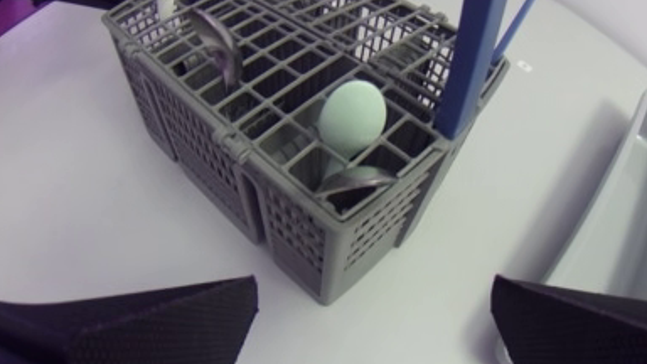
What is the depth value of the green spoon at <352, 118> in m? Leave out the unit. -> 0.156
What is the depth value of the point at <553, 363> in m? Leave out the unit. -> 0.067
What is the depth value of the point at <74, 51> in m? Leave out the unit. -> 0.374
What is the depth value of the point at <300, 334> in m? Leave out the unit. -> 0.223
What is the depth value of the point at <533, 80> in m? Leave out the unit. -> 0.376
